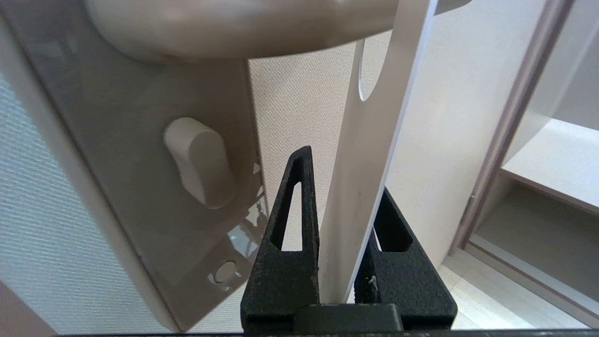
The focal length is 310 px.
<question>Depth check: which is nearer the camera, the surface at x=414, y=139 or the surface at x=512, y=59?</question>
<answer>surface at x=414, y=139</answer>
<question>how much deeper in the frame is the surface at x=526, y=103 than the surface at x=339, y=81
Answer in inches. Roughly is fine. Leave out the unit.</question>
<answer>21</answer>
<question>Relative to the camera, is the surface at x=210, y=188 nearer than the surface at x=487, y=283?</question>
<answer>Yes</answer>
<question>Could you work out the distance between the surface at x=339, y=81 and the surface at x=487, y=283, in inches? Roughly is fine. Leave out the unit.</question>
<answer>41</answer>
<question>Tell me how far into the scene the surface at x=221, y=72 sits, measured from the camera. Answer in inches. Roughly is fine. Leave out the unit.</question>
<answer>6</answer>
<question>how far is the surface at x=210, y=188 from the surface at x=512, y=59 in real life
Answer in inches. Roughly is fine. Leave out the unit.</question>
<answer>30</answer>
<question>How far apart, point to point, are the surface at x=221, y=72 and the surface at x=414, y=139, in inches? Roughly is fine. Leave out the unit.</question>
<answer>15</answer>
